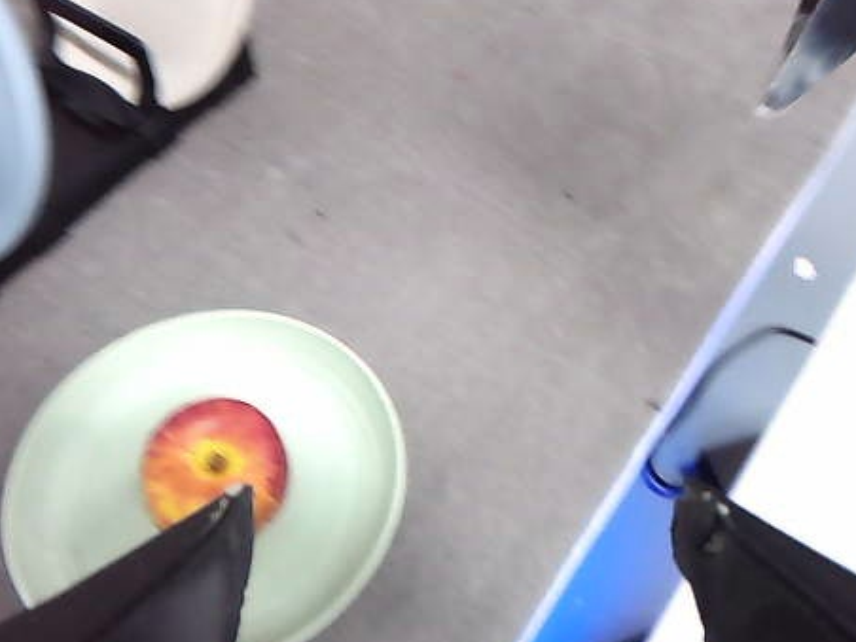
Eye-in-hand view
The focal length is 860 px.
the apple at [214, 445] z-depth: 43.8cm
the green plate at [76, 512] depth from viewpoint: 45.8cm
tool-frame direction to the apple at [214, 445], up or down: down
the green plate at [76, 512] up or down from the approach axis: down
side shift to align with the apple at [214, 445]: left by 12.8cm
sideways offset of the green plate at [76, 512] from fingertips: left by 20.7cm
